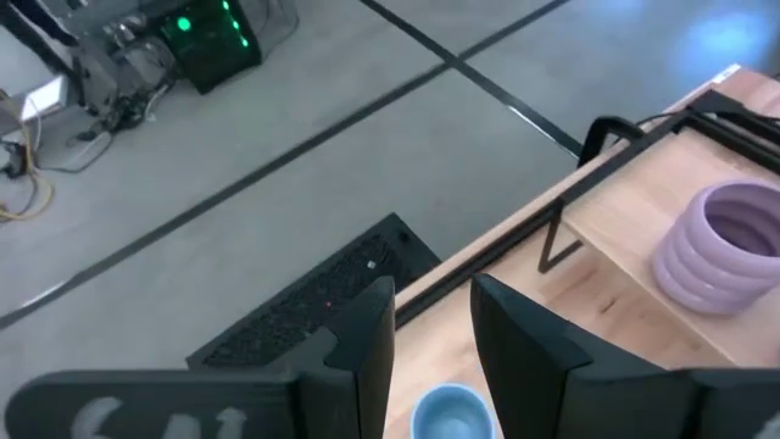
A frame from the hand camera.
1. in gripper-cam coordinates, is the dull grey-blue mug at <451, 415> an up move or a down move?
down
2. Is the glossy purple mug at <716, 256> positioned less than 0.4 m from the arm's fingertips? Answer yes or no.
yes
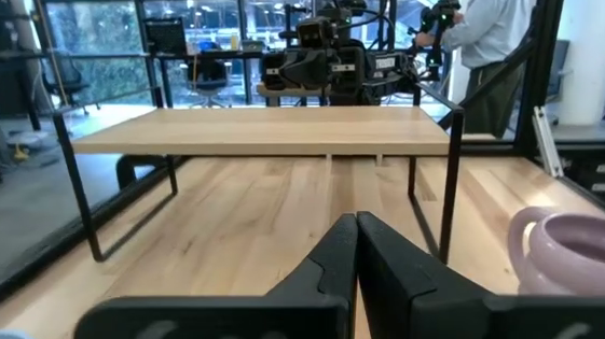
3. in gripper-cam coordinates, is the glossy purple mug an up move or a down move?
down
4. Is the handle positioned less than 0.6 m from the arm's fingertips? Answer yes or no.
yes
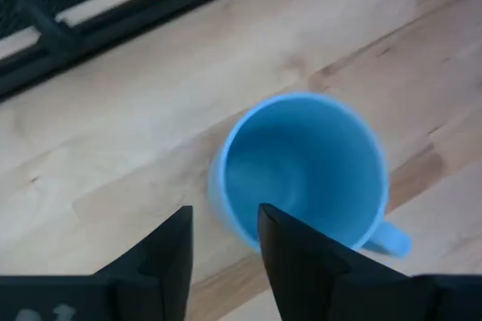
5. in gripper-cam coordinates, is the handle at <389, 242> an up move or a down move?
down
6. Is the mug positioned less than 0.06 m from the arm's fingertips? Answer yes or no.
no
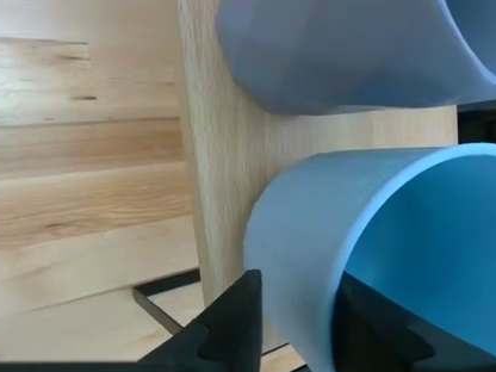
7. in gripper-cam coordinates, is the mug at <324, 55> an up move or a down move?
up
